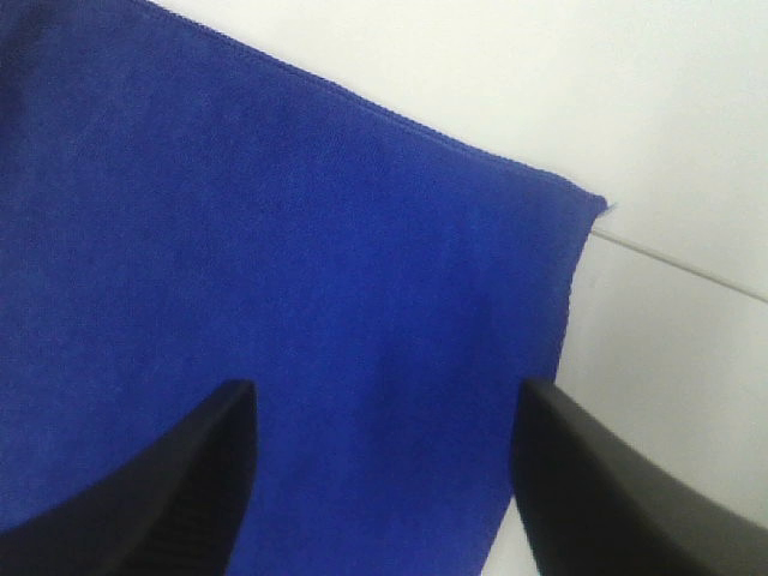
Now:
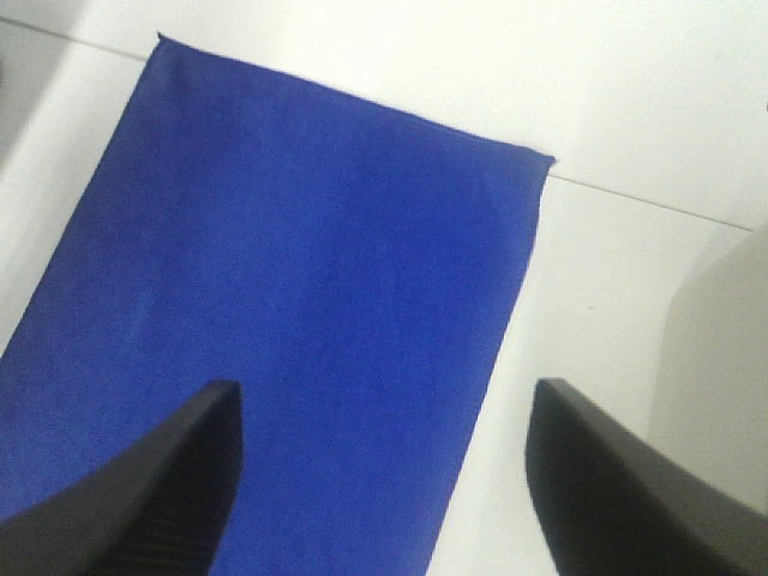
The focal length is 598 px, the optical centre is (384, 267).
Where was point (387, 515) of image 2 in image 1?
out of view
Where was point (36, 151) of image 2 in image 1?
out of view
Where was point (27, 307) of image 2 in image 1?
out of view
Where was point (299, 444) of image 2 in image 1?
out of view
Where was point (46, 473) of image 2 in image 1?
out of view
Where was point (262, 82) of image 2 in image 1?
out of view
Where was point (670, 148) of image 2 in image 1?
out of view
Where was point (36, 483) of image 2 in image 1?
out of view
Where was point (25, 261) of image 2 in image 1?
out of view
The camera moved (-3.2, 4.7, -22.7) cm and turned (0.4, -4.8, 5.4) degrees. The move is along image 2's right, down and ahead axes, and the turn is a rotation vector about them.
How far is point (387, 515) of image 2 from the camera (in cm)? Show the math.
Same point in image 1: out of view, so can't triangulate
Depth by eye ≈ 40.2 cm
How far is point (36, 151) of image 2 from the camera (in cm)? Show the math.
Same point in image 1: out of view, so can't triangulate
Depth by eye ≈ 50.0 cm
